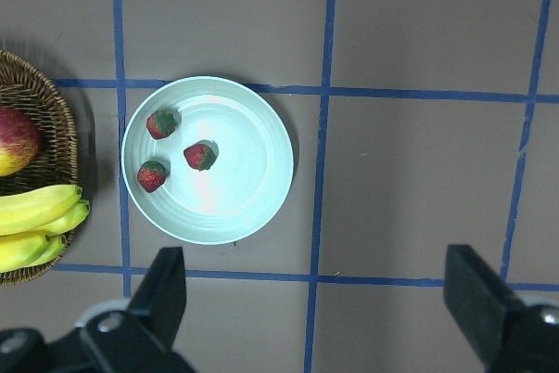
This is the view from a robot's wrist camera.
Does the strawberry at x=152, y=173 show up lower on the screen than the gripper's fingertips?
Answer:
Nope.
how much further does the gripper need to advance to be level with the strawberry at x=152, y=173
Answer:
32.0cm.
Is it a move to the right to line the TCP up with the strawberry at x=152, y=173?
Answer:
Nope.
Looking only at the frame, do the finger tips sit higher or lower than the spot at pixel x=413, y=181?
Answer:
Lower.
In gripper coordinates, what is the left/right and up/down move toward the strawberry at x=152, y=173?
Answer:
Left 16.5cm, then down 5.6cm.
